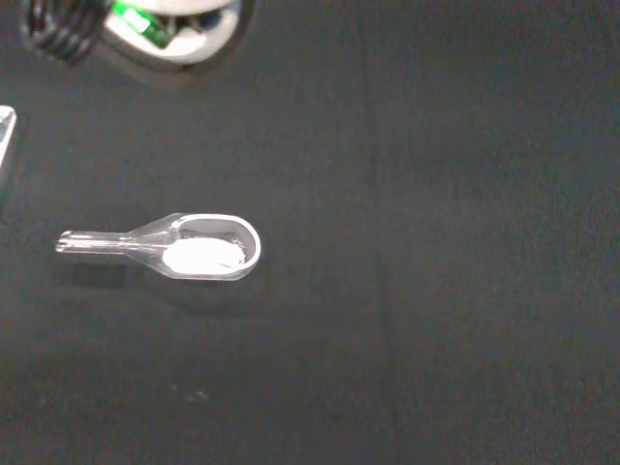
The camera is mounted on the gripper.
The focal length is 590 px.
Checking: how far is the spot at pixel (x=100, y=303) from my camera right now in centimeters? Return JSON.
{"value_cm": 31.1}
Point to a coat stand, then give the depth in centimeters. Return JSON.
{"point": null, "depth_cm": null}
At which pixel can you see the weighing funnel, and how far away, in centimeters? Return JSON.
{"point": [199, 253], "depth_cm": 32.4}
